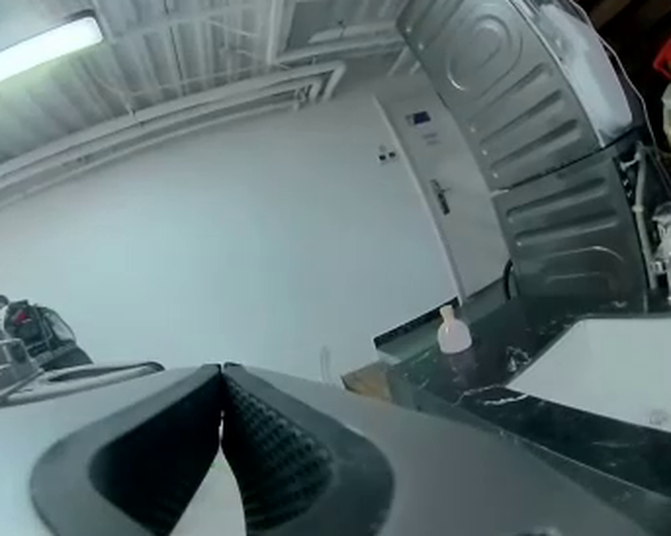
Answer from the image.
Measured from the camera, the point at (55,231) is 1.719 m away.
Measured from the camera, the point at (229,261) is 2.229 m away.
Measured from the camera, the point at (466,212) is 2.995 m away.
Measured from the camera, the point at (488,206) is 3.088 m away.
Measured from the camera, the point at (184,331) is 2.099 m away.
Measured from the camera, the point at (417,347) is 2.375 m away.
